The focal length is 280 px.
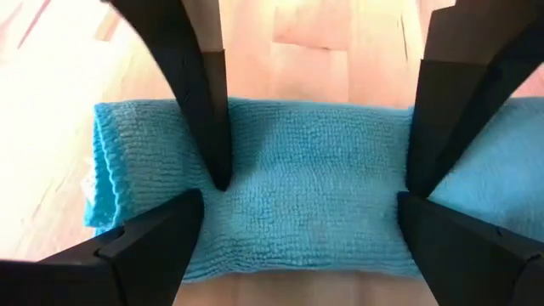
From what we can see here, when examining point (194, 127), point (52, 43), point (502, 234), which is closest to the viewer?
point (502, 234)

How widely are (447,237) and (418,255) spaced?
0.017m

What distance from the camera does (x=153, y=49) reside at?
7.8 centimetres

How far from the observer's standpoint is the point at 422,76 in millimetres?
105

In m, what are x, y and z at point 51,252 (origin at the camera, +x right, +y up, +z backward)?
(-0.079, -0.034, -0.097)

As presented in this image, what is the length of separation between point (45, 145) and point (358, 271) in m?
0.133

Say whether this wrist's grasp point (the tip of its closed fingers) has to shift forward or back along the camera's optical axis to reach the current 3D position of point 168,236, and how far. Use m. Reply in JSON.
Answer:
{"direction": "back", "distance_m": 0.029}

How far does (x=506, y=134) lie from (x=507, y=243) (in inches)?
1.89

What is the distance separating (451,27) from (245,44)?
0.089m

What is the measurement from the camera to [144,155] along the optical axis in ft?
0.283

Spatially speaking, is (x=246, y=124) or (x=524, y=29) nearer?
(x=524, y=29)

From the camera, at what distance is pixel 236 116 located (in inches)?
4.31

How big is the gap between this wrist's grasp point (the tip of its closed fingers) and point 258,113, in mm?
39

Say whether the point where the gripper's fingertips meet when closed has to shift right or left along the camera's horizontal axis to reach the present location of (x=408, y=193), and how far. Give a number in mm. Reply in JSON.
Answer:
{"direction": "right", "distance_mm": 41}

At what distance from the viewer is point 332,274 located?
0.099 m

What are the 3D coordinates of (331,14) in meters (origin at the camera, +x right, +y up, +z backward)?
(0.032, 0.077, -0.150)

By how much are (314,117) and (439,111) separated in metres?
0.044

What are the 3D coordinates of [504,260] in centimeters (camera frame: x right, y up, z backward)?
(5.2, -2.4, -6.2)

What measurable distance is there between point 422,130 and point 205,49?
0.269 feet

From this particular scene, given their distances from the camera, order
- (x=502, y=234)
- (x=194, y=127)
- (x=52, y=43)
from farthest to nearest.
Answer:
(x=52, y=43) > (x=194, y=127) > (x=502, y=234)

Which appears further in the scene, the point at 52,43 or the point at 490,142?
the point at 52,43

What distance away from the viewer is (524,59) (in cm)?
7.5

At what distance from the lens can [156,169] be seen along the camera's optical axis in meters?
0.089

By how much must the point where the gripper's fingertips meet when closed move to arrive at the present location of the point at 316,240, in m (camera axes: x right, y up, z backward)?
(0.004, -0.010, 0.016)

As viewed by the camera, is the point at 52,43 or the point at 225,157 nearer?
the point at 225,157

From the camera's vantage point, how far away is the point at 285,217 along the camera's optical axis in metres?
0.096

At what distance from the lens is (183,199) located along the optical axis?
0.097m
